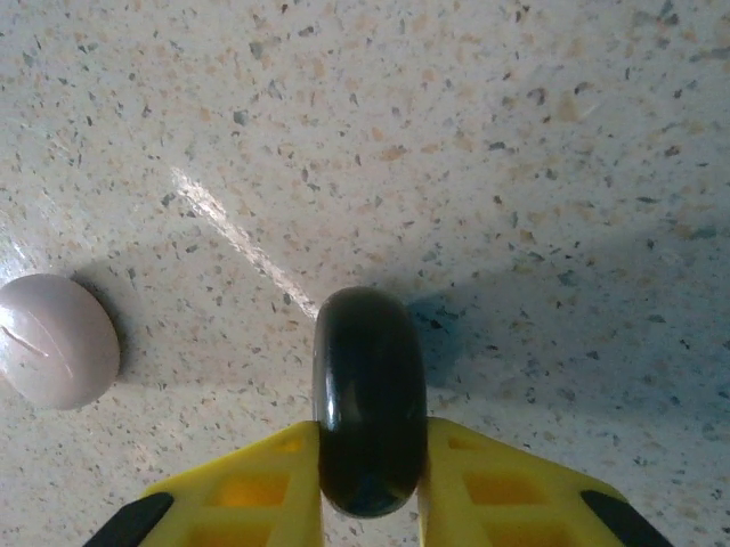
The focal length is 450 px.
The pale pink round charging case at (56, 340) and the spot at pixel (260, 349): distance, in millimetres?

67

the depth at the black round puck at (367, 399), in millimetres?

81

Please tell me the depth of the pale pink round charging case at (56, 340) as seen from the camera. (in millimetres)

141

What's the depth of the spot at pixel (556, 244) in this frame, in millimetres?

100

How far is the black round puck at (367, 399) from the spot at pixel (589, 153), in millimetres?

67

